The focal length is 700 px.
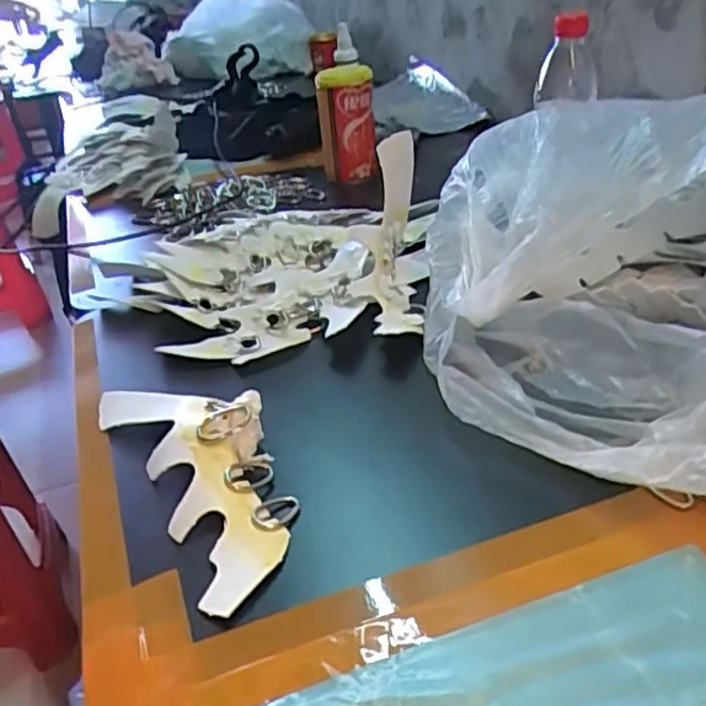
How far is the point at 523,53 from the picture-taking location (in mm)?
934

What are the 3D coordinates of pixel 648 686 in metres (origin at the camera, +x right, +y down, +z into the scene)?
(0.123, 0.139, 0.290)

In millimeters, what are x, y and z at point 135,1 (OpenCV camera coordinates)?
(-493, -797, 1580)

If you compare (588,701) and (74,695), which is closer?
(588,701)

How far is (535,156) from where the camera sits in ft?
1.74

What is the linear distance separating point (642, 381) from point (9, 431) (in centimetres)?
158.1

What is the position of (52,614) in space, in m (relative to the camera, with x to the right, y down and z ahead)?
(-0.479, 0.416, 1.109)

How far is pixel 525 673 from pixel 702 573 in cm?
10.5

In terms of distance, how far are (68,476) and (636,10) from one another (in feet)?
4.41

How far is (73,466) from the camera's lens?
1503 millimetres

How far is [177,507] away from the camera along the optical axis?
38.9 centimetres

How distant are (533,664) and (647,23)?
0.65 m

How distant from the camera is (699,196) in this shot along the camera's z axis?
0.48m

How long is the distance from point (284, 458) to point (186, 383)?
11.2 cm

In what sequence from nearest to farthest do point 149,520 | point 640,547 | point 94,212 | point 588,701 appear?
point 588,701
point 640,547
point 149,520
point 94,212

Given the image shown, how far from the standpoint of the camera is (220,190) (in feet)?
2.62

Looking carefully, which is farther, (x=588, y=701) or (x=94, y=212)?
(x=94, y=212)

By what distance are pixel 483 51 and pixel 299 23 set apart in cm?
53.4

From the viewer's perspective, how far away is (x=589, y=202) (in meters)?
0.50

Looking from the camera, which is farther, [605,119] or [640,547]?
[605,119]

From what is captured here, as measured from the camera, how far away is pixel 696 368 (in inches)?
15.42

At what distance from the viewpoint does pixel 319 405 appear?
1.557 ft

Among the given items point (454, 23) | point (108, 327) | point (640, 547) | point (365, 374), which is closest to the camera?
point (640, 547)
